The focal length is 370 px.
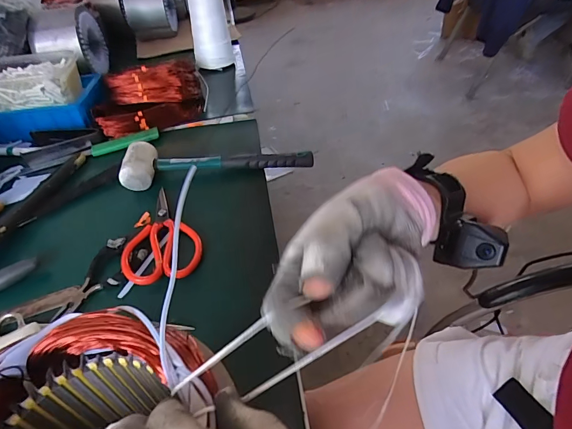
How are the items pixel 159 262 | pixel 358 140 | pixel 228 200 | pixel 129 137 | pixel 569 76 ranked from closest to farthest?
1. pixel 159 262
2. pixel 228 200
3. pixel 129 137
4. pixel 358 140
5. pixel 569 76

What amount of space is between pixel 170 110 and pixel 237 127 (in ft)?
0.411

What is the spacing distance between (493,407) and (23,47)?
947mm

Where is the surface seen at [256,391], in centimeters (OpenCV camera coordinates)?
(-1.6, 9.1, 19.0)

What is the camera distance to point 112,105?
2.175 ft

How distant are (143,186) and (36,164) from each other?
8.91 inches

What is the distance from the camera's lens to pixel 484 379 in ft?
1.518

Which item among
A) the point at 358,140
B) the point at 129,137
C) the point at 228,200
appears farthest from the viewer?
the point at 358,140

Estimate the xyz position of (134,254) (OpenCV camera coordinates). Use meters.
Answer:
(-0.186, 0.049, 0.446)

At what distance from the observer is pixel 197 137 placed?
65.7 cm

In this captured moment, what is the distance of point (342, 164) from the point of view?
1729 mm

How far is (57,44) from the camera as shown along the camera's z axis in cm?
72.4

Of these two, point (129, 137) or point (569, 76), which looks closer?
point (129, 137)

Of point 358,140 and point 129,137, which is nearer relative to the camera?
point 129,137

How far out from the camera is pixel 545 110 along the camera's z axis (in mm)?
1787

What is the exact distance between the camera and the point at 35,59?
0.675 m

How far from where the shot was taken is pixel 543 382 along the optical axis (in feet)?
1.348

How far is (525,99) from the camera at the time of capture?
1922mm

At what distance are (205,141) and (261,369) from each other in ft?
1.321

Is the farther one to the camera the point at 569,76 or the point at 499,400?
the point at 569,76

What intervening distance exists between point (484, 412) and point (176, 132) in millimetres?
600

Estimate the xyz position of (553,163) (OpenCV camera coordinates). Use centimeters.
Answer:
(24.0, -4.6, 34.8)

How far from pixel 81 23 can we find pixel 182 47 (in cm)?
26.9
